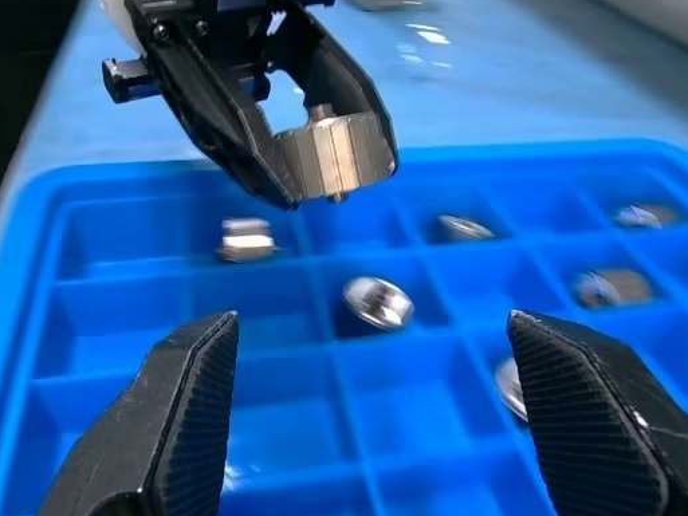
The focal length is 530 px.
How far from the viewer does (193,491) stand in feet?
0.227

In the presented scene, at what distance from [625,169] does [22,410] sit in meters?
0.288

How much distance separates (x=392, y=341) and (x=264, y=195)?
0.078 meters

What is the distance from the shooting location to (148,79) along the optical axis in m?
0.179

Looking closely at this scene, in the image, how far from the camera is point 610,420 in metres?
0.072

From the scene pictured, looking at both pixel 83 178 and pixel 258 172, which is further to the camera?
pixel 83 178

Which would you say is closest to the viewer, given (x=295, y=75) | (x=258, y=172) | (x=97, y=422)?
(x=97, y=422)

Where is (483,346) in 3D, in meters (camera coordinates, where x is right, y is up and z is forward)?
(0.055, -0.035, 0.209)

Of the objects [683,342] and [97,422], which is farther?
[683,342]

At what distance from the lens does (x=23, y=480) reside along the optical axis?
0.139 m

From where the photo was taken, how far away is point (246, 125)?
14.8 centimetres

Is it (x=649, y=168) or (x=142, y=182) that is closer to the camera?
(x=142, y=182)

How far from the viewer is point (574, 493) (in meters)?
0.080

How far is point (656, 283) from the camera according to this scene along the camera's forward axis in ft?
0.794

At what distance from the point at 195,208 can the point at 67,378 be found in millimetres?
97

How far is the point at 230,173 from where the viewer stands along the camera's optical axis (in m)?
0.159

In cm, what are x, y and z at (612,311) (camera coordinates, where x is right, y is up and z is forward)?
(11.0, -2.2, 22.1)

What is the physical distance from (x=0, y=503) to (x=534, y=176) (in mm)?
252

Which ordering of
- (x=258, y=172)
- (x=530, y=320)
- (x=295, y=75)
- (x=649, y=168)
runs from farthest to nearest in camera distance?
1. (x=649, y=168)
2. (x=295, y=75)
3. (x=258, y=172)
4. (x=530, y=320)

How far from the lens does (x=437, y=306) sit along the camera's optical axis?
0.743ft

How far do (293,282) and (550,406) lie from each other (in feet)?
0.465

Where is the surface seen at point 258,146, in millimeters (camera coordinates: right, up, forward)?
(-24, 31, 146)

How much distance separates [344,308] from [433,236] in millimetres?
70
